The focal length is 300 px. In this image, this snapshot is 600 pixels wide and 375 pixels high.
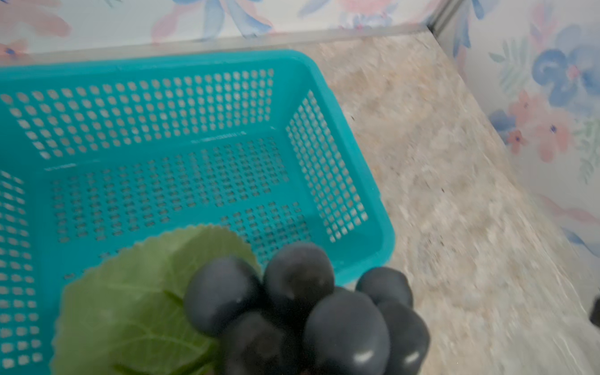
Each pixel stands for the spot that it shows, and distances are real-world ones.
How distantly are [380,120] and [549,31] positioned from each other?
13.89 inches

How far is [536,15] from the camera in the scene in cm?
50.8

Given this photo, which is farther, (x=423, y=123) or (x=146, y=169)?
(x=423, y=123)

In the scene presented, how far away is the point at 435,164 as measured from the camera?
0.49 metres

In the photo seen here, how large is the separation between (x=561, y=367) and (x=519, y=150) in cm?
38.1

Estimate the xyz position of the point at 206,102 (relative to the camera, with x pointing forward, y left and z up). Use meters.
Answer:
(0.365, 0.108, 0.094)

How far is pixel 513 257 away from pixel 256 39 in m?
0.55

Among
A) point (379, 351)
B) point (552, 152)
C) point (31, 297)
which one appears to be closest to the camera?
point (379, 351)

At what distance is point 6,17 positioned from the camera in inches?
14.81

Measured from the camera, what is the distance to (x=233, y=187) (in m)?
0.39

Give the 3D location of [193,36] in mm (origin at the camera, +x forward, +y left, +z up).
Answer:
(484, 164, 221)

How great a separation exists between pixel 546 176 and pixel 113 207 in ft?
2.40

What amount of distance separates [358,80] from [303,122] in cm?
19.4

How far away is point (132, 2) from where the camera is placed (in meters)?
0.41

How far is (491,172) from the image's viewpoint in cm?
52.0

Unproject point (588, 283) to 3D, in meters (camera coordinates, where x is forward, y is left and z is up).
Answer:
(0.476, -0.504, -0.157)

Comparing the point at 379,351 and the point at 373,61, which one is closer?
the point at 379,351

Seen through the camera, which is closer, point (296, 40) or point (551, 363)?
point (551, 363)

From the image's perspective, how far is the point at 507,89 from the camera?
1.922 feet

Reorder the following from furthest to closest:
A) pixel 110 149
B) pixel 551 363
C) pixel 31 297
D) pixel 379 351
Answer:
pixel 551 363, pixel 110 149, pixel 31 297, pixel 379 351

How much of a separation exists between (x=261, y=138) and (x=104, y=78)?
0.18 meters

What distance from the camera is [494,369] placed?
0.38m

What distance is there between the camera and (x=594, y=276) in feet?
1.73
